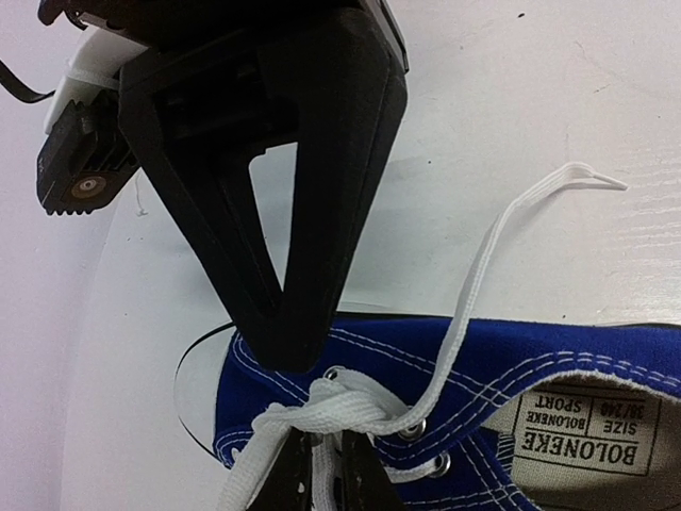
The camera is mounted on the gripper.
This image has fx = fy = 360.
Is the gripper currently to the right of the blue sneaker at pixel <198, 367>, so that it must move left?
yes
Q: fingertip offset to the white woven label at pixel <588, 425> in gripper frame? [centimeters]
right 8.2 cm / down 0.1 cm / back 0.9 cm
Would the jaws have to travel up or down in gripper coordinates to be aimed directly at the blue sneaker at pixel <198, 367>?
down
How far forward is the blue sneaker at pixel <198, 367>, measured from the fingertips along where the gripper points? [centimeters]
6.2 cm
